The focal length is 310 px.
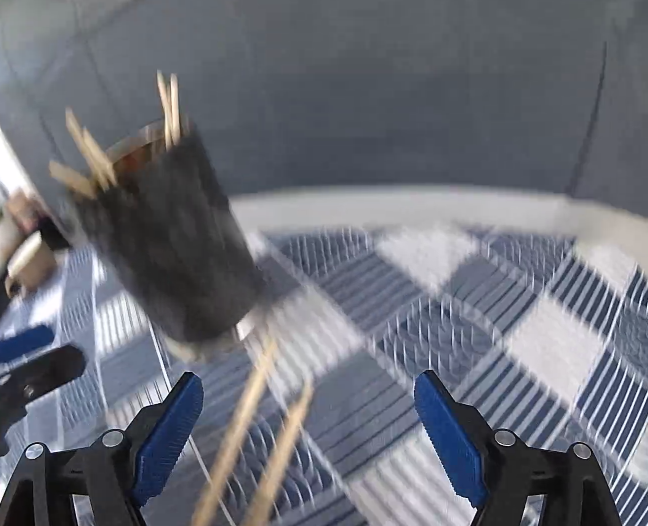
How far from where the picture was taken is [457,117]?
0.27 m

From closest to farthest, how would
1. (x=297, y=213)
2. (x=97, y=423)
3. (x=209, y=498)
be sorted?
(x=209, y=498), (x=97, y=423), (x=297, y=213)

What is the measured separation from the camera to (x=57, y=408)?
0.666ft

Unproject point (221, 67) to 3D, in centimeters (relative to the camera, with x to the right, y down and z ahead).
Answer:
(-10.2, -20.9, 26.3)

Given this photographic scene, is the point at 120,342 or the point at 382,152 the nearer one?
the point at 120,342

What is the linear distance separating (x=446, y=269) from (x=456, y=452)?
19.9cm

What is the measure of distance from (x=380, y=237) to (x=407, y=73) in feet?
0.54

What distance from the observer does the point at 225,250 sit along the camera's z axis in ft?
0.69

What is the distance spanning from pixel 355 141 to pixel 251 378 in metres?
0.25

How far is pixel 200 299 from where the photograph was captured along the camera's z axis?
205mm

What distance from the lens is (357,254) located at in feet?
0.92

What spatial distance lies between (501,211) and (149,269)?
1.114 feet

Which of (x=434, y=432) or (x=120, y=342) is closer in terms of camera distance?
(x=434, y=432)

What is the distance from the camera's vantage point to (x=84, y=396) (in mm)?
212

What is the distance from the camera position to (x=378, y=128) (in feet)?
0.97

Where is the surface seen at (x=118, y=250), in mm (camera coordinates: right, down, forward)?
(-126, -11, 160)

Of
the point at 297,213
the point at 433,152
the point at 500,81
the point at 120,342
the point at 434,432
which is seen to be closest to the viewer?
the point at 434,432

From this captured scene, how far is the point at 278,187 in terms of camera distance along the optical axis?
372 mm

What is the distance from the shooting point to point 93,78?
265 mm

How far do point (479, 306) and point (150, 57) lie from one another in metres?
0.42

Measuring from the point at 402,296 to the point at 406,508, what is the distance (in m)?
0.16

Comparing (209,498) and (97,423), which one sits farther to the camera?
(97,423)

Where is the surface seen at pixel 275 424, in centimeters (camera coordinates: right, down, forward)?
(-3.1, 10.5, 18.0)
